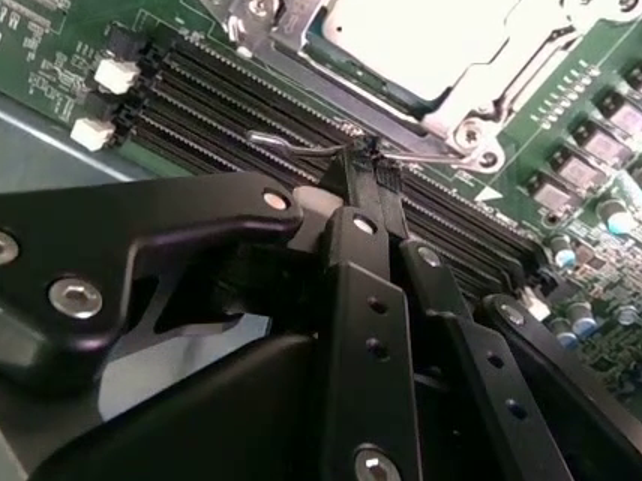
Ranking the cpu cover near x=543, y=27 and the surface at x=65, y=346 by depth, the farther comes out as the cpu cover near x=543, y=27.
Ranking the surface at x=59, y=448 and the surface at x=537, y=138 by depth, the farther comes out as the surface at x=537, y=138.
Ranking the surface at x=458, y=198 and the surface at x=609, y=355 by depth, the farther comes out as the surface at x=609, y=355.
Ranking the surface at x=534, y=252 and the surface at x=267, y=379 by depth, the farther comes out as the surface at x=534, y=252.
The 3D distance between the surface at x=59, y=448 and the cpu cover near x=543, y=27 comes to 5.7 inches.
